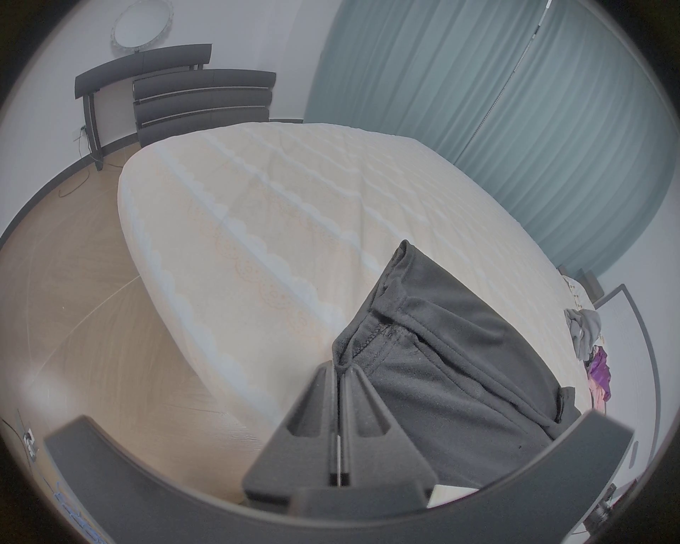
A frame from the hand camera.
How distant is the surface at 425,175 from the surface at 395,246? ~40.5 cm
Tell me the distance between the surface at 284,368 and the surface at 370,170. ~35.3 cm
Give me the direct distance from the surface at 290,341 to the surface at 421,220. ~25.7 cm
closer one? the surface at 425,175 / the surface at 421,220 the surface at 421,220
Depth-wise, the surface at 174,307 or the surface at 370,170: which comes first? the surface at 174,307
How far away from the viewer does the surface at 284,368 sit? ~10.6 cm
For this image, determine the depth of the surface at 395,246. ~21.0 cm
